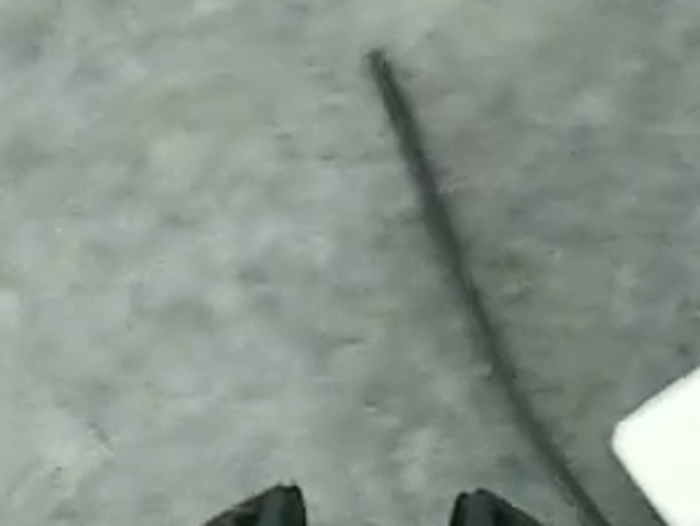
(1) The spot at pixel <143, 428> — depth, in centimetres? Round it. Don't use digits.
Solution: twenty-one centimetres
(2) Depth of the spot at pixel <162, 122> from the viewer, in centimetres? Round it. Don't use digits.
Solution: twenty-two centimetres
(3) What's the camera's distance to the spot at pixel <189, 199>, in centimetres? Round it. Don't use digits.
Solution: twenty-two centimetres
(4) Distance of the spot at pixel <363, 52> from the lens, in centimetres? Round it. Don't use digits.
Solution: twenty-two centimetres
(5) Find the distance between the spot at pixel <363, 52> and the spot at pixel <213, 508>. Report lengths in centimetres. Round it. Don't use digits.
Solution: nine centimetres
